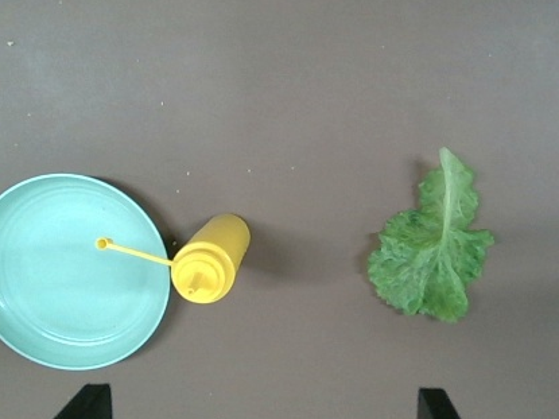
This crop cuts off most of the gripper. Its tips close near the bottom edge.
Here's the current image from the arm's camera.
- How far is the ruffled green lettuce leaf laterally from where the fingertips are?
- 14 cm right.
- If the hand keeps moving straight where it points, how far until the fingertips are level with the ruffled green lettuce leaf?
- ~34 cm.
